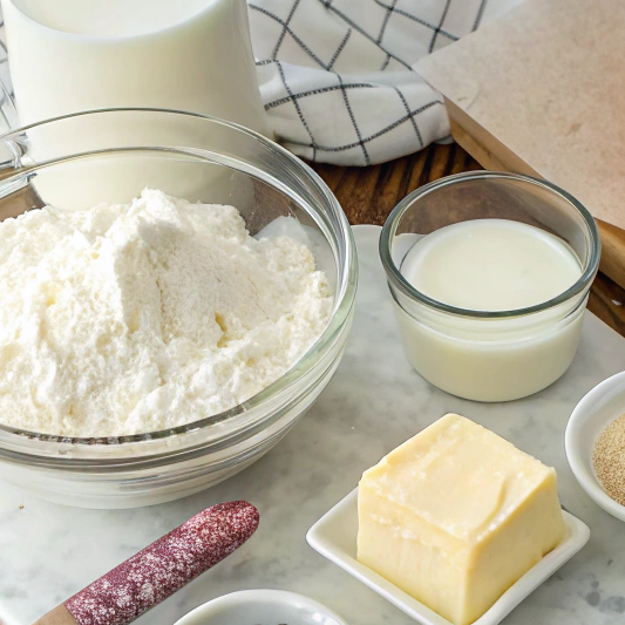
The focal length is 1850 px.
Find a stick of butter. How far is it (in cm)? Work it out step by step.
Pixel: (457, 517)
Endpoints: (357, 539), (556, 496)
Apparent size = sqrt((556 - 357)^2 + (539 - 496)^2) = 204 px
Real size ≈ 6.6 cm
Distance from the camera = focal length * real size / apparent size = 1850 * 6.6 / 204 = 59.9 cm
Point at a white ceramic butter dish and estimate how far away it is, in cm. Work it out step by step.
Pixel: (345, 556)
Endpoints: (306, 542), (547, 579)
Apparent size = sqrt((547 - 306)^2 + (579 - 542)^2) = 244 px
Real size ≈ 8.0 cm
Distance from the camera = focal length * real size / apparent size = 1850 * 8.0 / 244 = 60.7 cm
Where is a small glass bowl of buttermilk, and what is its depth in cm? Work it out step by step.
Pixel: (490, 283)
Endpoints: (487, 171), (493, 400)
Apparent size = sqrt((493 - 487)^2 + (400 - 171)^2) = 229 px
Real size ≈ 8.6 cm
Distance from the camera = focal length * real size / apparent size = 1850 * 8.6 / 229 = 69.5 cm
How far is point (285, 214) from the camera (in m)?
0.715
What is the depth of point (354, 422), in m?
0.682
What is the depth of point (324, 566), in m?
0.630
